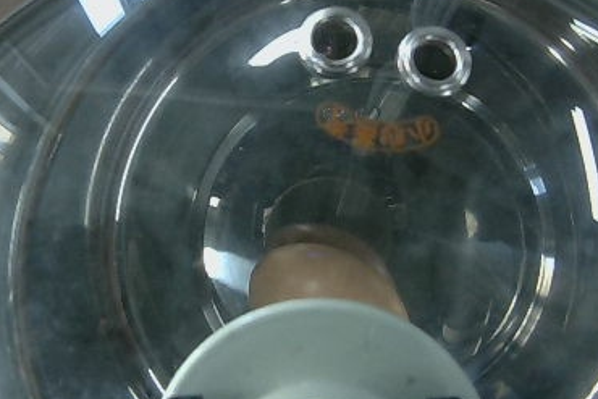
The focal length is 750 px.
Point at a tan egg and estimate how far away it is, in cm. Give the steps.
Location: (296, 272)
Endpoints: (255, 273), (393, 283)
Size in pixels = sqrt((393 - 255)^2 + (283 - 273)^2) = 138 px
Actual size ≈ 5.0 cm
Distance from the camera = focal length * actual size / size in pixels = 750 * 5.0 / 138 = 27.2 cm
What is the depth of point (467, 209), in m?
0.262
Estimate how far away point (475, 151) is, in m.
0.253
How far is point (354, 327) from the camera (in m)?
0.156
